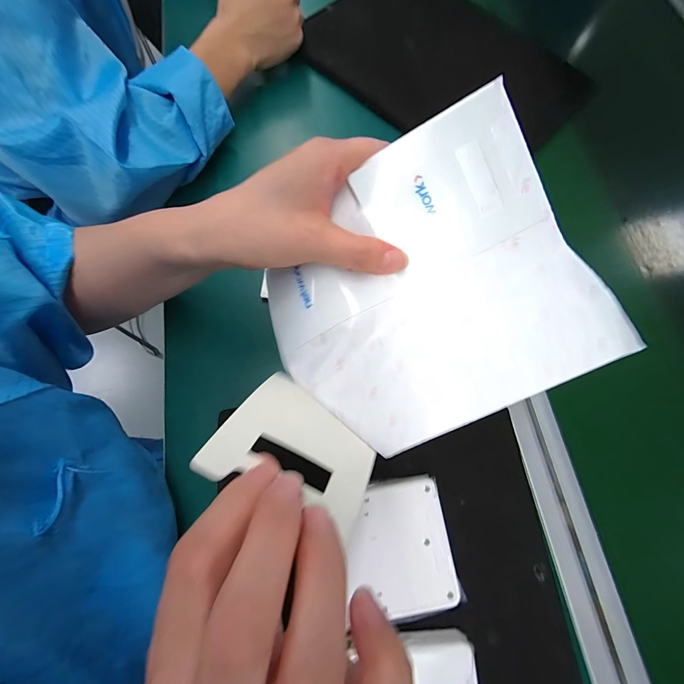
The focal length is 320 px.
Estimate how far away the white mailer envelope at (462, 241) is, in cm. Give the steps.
Edge pixels: (285, 368), (557, 221)
Real size ≈ 17.3 cm
Size in pixels = √((557 − 285)² + (368 − 221)²) = 309 px
Depth = focal length × real size / size in pixels = 320 × 17.3 / 309 = 17.9 cm
